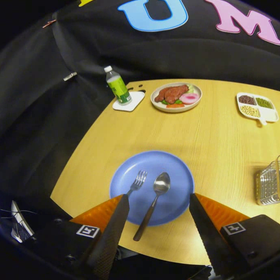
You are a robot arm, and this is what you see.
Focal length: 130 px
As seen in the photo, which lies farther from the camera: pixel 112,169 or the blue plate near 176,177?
pixel 112,169

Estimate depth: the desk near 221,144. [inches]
about 12.3 inches

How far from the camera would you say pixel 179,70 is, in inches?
about 23.6 inches

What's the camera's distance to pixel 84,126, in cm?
about 95.3 centimeters

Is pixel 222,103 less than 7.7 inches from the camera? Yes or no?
no

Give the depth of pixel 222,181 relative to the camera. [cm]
about 25.1 centimeters

